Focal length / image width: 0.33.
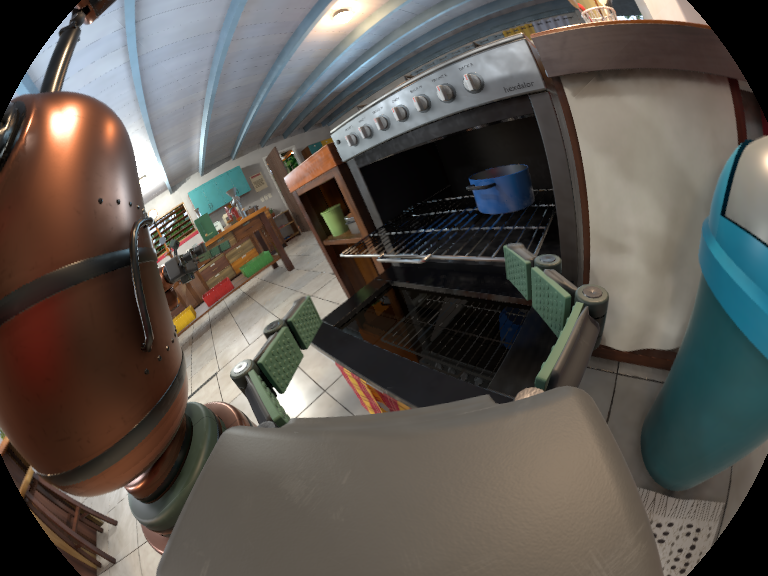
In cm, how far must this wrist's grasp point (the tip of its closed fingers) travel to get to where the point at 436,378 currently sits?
36.7

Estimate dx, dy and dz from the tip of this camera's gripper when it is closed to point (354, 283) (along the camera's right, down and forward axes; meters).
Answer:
(-0.204, -0.028, 1.434)

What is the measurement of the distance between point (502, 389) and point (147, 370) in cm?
52.6

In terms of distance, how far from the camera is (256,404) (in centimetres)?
9.2

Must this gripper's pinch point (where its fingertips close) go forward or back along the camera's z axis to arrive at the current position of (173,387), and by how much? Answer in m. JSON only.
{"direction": "forward", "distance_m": 0.057}

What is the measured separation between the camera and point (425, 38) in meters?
2.26

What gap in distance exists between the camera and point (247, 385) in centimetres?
10.7

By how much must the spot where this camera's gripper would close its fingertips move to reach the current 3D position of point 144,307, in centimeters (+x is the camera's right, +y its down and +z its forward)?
(-27.2, 2.2, 1.3)

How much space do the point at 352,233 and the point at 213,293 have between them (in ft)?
7.15

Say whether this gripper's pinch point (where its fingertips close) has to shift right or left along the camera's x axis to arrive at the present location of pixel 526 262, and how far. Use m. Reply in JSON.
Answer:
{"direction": "right", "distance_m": 0.062}

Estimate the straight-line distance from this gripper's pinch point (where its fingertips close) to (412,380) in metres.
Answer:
0.38

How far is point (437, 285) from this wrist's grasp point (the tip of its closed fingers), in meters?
0.64

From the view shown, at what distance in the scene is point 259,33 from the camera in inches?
46.91

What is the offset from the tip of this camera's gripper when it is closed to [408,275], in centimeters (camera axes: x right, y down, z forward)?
(7.5, -4.6, 76.1)

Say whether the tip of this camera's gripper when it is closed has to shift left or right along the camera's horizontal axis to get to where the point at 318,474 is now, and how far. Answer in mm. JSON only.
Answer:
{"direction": "left", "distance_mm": 28}

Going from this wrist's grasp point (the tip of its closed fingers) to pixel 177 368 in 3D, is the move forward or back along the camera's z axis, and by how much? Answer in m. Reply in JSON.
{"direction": "forward", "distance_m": 0.088}

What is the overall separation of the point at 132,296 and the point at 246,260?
477.8 centimetres

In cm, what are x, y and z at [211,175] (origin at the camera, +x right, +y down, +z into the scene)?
(-359.8, -234.6, 402.8)

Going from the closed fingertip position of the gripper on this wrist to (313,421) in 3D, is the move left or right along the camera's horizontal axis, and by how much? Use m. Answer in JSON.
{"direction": "left", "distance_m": 0.034}

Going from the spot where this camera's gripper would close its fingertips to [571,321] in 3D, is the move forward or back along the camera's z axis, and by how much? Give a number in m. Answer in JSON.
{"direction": "back", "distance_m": 0.098}
